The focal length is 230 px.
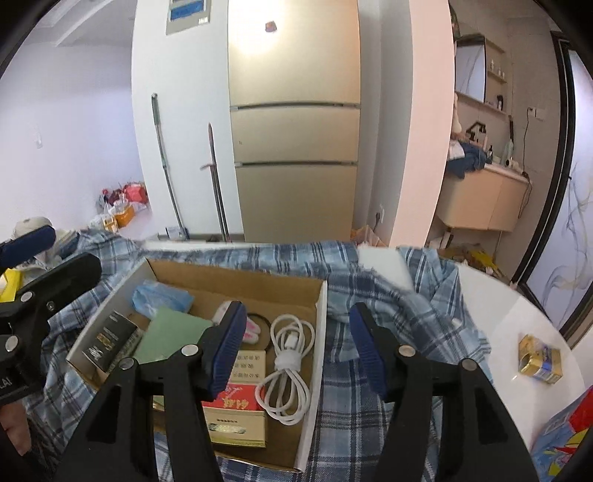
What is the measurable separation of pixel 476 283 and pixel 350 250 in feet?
0.73

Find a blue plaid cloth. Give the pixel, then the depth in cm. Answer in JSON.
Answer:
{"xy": [393, 289], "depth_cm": 21.6}

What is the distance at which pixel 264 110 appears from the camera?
2.540ft

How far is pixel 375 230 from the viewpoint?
4.721 feet

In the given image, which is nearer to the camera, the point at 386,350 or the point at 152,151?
the point at 386,350

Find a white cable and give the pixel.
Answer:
(291, 365)

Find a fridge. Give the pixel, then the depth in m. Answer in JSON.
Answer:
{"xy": [293, 122], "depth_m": 0.802}

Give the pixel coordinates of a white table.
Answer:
[519, 326]

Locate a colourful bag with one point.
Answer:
(567,438)

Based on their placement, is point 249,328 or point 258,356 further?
point 249,328

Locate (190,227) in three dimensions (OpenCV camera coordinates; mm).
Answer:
(-837, -165, 1682)

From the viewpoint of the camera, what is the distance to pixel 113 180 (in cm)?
221.5

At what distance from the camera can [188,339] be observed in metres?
0.18

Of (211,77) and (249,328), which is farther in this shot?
(211,77)

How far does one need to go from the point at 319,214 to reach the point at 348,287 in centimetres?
78.8

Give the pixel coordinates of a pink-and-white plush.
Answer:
[250,332]

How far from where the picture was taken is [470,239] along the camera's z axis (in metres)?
1.60

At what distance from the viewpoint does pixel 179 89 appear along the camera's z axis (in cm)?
108.2

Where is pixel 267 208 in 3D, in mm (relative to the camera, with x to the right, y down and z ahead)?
(-126, -178, 1019)

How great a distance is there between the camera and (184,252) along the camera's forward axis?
0.34 metres

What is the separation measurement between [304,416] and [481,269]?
1947 millimetres

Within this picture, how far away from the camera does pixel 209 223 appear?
5.449 ft

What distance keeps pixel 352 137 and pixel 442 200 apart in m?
0.70
